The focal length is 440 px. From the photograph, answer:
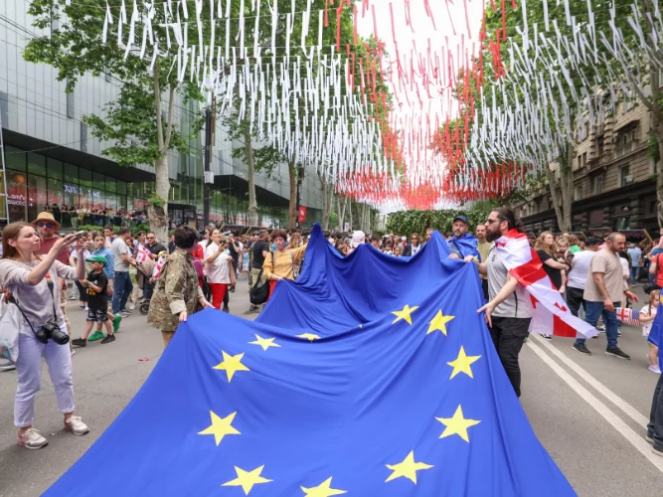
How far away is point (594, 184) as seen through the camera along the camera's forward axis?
3170cm

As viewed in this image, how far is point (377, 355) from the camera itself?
12.4 ft

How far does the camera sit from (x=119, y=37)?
8.50 m

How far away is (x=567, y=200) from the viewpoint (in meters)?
22.8

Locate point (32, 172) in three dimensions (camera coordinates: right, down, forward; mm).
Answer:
(-17909, -4555, 26805)

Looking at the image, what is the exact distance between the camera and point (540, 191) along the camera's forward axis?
41189mm

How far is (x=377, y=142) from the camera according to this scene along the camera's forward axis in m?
17.9

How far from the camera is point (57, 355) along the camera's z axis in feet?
13.1

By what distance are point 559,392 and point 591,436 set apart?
1.22 m

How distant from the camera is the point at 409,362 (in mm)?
3552

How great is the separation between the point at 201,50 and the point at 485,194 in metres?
22.7

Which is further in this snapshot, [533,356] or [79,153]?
[79,153]

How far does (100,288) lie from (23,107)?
70.1 feet

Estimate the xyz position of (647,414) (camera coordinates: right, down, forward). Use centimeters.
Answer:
(329, 172, 452)

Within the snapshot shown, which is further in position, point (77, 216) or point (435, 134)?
point (77, 216)

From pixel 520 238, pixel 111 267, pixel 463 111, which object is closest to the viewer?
pixel 520 238

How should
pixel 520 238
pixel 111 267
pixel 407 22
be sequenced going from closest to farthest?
pixel 520 238 < pixel 407 22 < pixel 111 267

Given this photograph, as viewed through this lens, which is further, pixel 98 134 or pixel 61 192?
pixel 61 192

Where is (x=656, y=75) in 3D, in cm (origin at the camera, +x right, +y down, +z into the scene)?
(882, -470, 1177)

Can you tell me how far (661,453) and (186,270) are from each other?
460 cm

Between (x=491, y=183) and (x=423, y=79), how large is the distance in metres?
17.2

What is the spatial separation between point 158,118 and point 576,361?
15.4m

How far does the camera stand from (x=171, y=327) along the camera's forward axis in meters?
4.54
